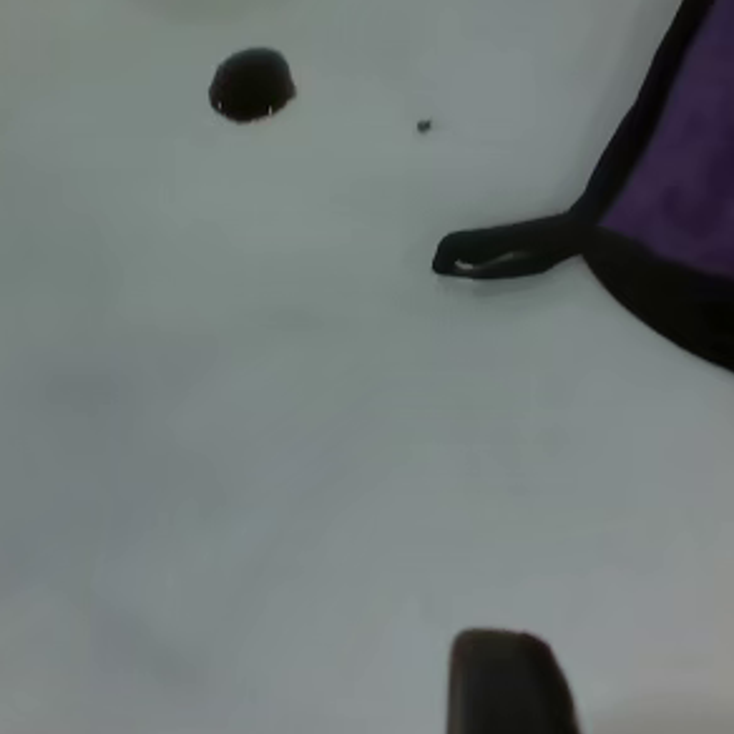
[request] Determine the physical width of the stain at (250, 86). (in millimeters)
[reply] Best guess: 28 millimeters.
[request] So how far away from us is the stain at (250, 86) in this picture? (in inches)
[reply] 19.7 inches or so.
